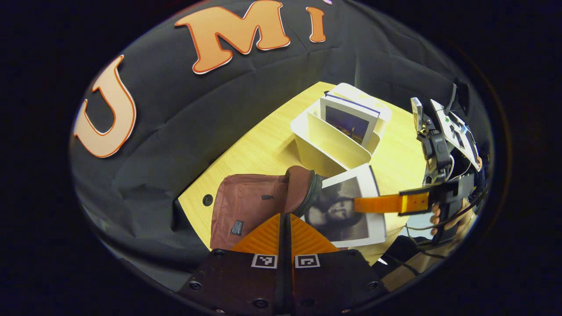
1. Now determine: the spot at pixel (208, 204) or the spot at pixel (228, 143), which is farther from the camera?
The spot at pixel (228, 143).
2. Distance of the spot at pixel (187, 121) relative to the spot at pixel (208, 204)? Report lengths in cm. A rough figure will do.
37 centimeters.
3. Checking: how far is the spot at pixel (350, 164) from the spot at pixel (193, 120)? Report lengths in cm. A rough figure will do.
55 centimeters.
